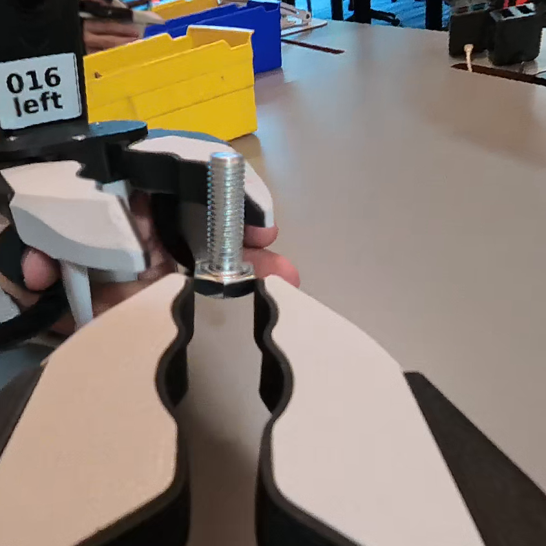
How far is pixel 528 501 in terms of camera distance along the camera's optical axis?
74 mm

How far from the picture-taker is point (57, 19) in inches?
8.78

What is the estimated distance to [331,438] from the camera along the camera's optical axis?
81 mm

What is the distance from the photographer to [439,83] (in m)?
0.66

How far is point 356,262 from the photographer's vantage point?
0.34 metres

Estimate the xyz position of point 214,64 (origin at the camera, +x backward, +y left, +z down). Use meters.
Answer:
(-0.546, 0.064, -0.210)

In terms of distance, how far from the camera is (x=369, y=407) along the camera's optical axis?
88 mm

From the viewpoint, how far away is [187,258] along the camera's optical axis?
21.3 centimetres

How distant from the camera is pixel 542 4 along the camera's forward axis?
2.131ft

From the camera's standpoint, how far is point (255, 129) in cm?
60.9
